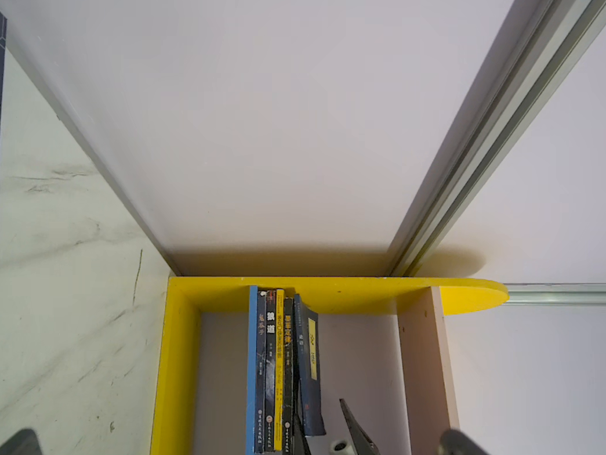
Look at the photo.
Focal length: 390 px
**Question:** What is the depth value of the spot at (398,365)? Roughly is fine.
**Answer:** It's roughly 77 centimeters from the lens.

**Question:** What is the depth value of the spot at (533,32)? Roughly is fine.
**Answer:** It's roughly 31 centimeters from the lens.

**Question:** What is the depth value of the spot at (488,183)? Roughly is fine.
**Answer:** It's roughly 49 centimeters from the lens.

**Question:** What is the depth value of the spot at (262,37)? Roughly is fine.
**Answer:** It's roughly 30 centimeters from the lens.

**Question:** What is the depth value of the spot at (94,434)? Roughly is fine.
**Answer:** It's roughly 36 centimeters from the lens.

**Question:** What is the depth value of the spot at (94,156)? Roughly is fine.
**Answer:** It's roughly 39 centimeters from the lens.

